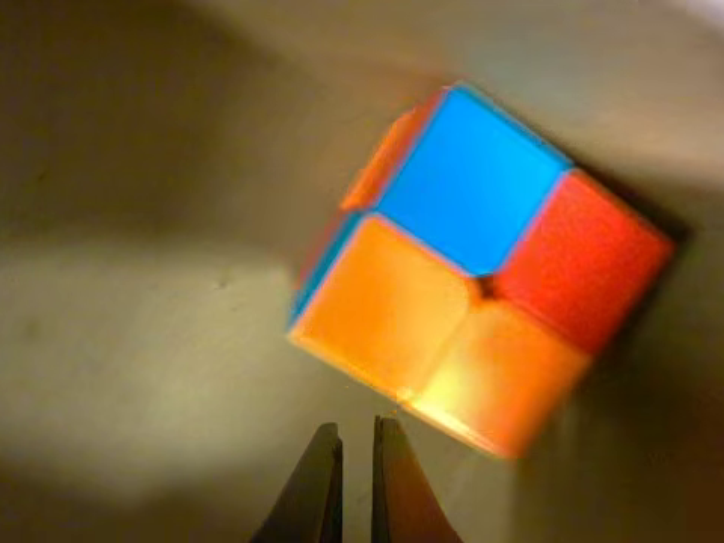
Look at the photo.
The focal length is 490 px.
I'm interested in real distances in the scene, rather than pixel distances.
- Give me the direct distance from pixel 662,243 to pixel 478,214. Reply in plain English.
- Estimated: 0.035 metres.
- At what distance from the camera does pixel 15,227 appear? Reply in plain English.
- I'd say 0.122 metres.
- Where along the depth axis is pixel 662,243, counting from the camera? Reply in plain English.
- 0.090 metres, roughly.
